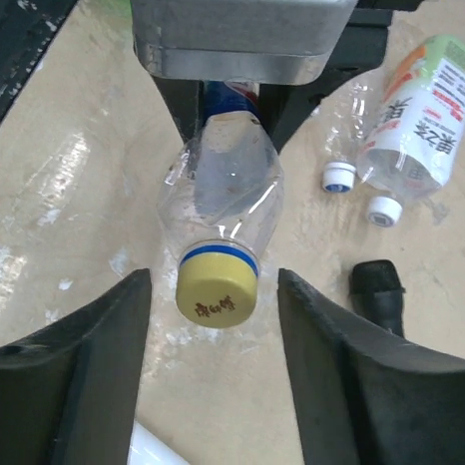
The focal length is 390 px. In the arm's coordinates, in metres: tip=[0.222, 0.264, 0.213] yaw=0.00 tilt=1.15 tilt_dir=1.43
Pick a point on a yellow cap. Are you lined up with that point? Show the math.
Yellow cap: pixel (217, 282)
Going straight down, the gripper lands at: (213, 278)
Offset right in the image ≈ -0.003 m
Offset up in the image ≈ -0.003 m
Image right, in the arm's axes = (cos(yaw), sin(yaw)) = (cos(0.00), sin(0.00)) = (1.000, 0.000)
Image up, in the arm's axes = (-sin(yaw), cos(yaw)) = (0.000, 1.000)
Move = offset right × image right + offset up × image up = -0.003 × (1.000, 0.000) + (-0.003) × (0.000, 1.000) = (-0.003, -0.003) m
Target = tip + move = (0.222, 0.264) + (-0.003, -0.003) = (0.219, 0.261) m
Distance to move = √((-0.003)² + (-0.003)²) = 0.004 m
Lined up (within 0.02 m)? 0.004 < 0.02, so yes
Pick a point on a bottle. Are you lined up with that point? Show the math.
Bottle: pixel (222, 193)
Going straight down, the gripper lands at: (213, 278)
Offset right in the image ≈ 0.004 m
Offset up in the image ≈ 0.036 m
Image right, in the arm's axes = (cos(yaw), sin(yaw)) = (cos(0.00), sin(0.00)) = (1.000, 0.000)
Image up, in the arm's axes = (-sin(yaw), cos(yaw)) = (0.000, 1.000)
Move = offset right × image right + offset up × image up = 0.004 × (1.000, 0.000) + 0.036 × (0.000, 1.000) = (0.004, 0.036) m
Target = tip + move = (0.222, 0.264) + (0.004, 0.036) = (0.226, 0.300) m
Distance to move = √(0.004² + 0.036²) = 0.036 m
Lined up (within 0.02 m)? 0.036 ≥ 0.02, so no
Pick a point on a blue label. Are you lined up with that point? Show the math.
Blue label: pixel (222, 96)
Going straight down, the gripper lands at: (213, 278)
Offset right in the image ≈ 0.011 m
Offset up in the image ≈ 0.096 m
Image right, in the arm's axes = (cos(yaw), sin(yaw)) = (cos(0.00), sin(0.00)) = (1.000, 0.000)
Image up, in the arm's axes = (-sin(yaw), cos(yaw)) = (0.000, 1.000)
Move = offset right × image right + offset up × image up = 0.011 × (1.000, 0.000) + 0.096 × (0.000, 1.000) = (0.011, 0.096) m
Target = tip + move = (0.222, 0.264) + (0.011, 0.096) = (0.233, 0.360) m
Distance to move = √(0.011² + 0.096²) = 0.097 m
Lined up (within 0.02 m)? 0.097 ≥ 0.02, so no
